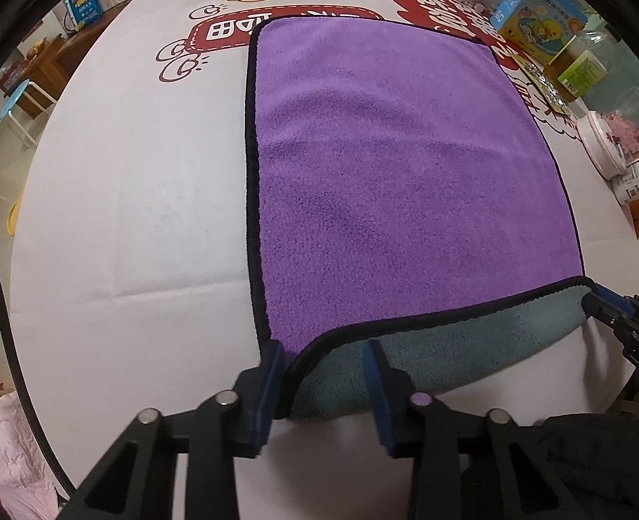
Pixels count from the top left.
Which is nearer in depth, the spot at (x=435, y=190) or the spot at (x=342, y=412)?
The spot at (x=342, y=412)

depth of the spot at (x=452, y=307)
5.7 inches

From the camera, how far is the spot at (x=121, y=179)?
5.8 inches

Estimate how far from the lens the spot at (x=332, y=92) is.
6.6 inches

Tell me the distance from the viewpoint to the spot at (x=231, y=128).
6.3 inches

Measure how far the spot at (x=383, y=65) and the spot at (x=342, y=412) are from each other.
10.1 inches

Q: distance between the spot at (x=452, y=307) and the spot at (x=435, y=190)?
3.0 inches

